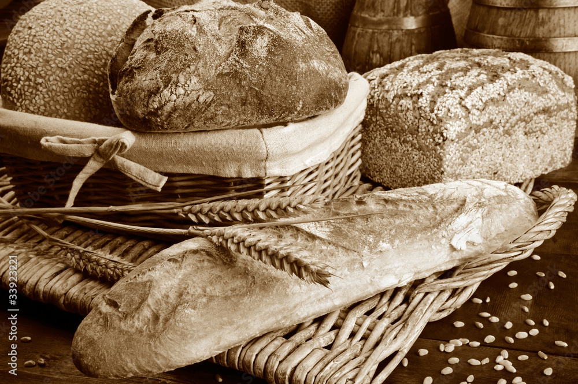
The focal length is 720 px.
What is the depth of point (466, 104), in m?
0.598
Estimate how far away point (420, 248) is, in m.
0.501
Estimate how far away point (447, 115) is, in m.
0.597
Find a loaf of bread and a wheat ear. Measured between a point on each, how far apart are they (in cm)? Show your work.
Loaf of bread: at (270, 298), depth ≈ 45.8 cm
Wheat ear: at (252, 208), depth ≈ 44.6 cm
Difference across the image ≈ 5.8 cm
Depth difference = 45.8 − 44.6 = 1.2 cm
Straight-line distance = √(difference across the image² + depth difference²) = √(5.8² + 1.2²) = 5.9 cm
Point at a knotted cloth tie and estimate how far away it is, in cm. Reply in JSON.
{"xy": [102, 158], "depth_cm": 50.7}
